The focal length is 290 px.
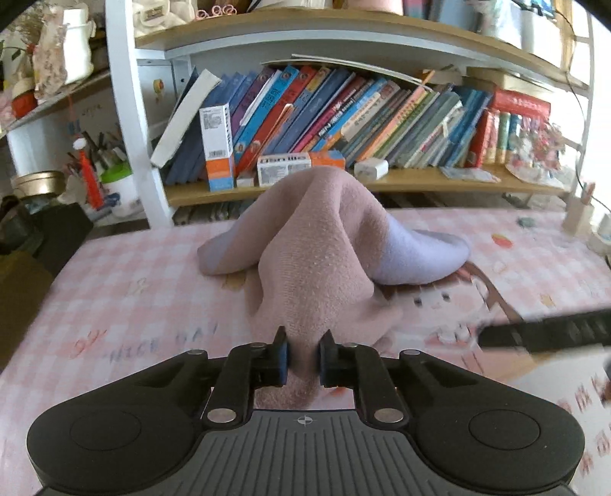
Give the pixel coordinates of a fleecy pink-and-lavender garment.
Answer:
[317,260]

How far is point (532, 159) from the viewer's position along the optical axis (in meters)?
0.459

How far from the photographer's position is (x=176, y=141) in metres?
0.370

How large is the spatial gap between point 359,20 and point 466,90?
289 millimetres

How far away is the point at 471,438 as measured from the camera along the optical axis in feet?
0.150

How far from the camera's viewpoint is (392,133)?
18.91 inches

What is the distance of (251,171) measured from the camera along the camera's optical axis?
0.478m

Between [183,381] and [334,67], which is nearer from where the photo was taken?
[183,381]

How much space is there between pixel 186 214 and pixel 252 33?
0.366m

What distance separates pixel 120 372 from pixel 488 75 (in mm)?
808

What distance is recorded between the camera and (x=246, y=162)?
485mm

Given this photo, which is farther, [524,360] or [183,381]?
[524,360]

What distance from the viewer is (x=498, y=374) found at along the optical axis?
20.6cm

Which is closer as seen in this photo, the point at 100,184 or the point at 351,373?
the point at 351,373

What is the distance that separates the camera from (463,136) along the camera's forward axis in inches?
18.76

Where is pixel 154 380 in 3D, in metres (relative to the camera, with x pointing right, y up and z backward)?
(-0.046, -0.035, -0.073)

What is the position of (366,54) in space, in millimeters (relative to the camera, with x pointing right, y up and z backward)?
(138, 481, -517)

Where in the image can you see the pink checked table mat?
(134, 286)

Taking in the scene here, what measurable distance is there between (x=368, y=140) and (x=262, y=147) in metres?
0.195
